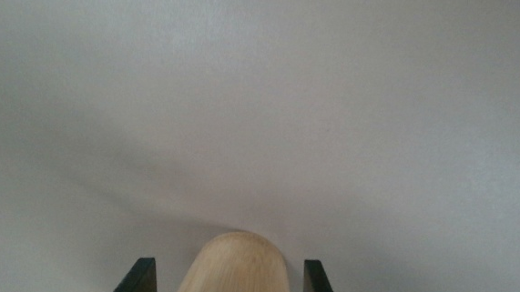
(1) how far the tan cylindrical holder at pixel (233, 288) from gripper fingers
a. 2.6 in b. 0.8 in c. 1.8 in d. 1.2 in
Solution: d.
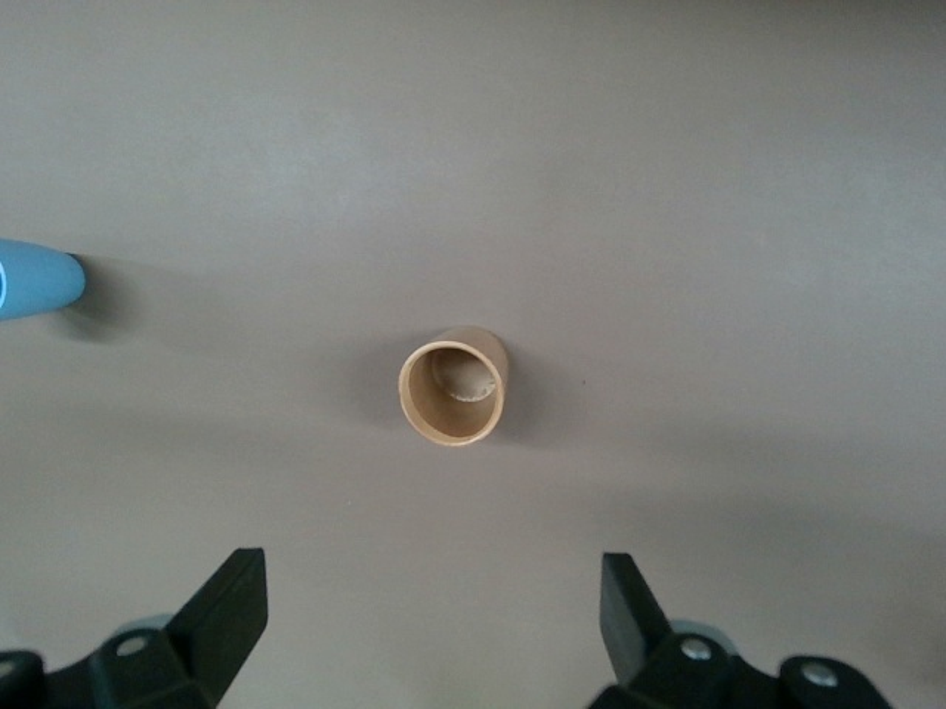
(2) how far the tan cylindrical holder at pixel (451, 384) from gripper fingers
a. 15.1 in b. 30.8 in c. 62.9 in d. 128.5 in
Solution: a.
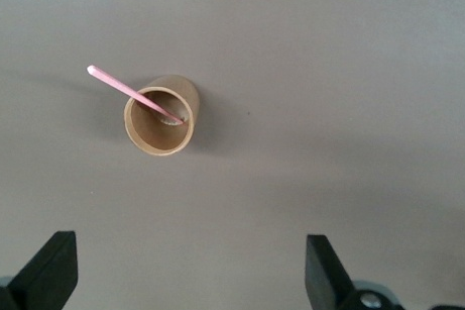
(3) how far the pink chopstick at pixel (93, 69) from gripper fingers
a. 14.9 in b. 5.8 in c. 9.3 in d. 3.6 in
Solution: c.
